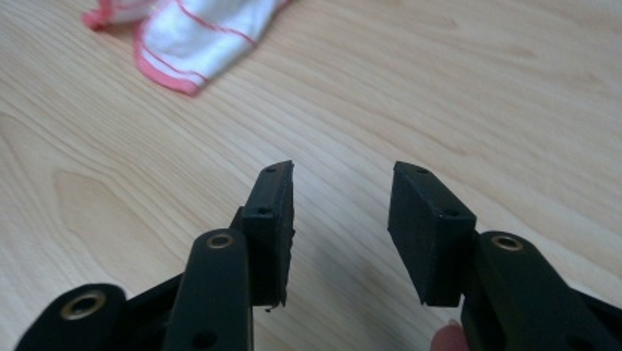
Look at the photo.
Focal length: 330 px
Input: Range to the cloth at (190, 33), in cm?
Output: Roughly 18.9 cm.
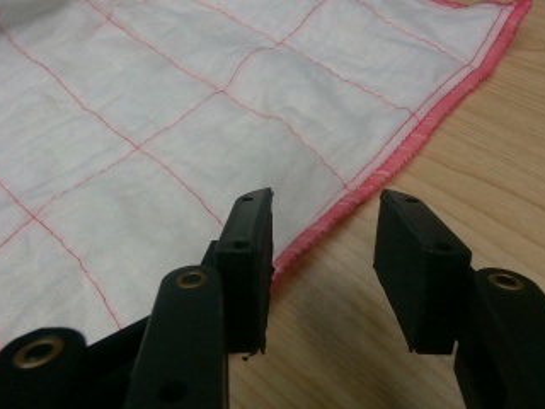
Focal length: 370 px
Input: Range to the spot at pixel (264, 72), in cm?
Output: Roughly 18.0 cm.
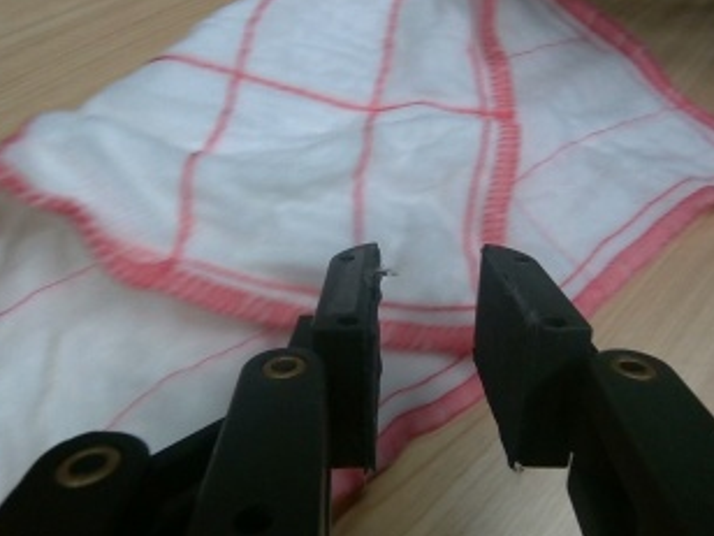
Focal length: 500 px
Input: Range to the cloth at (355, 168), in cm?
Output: Roughly 17.0 cm.
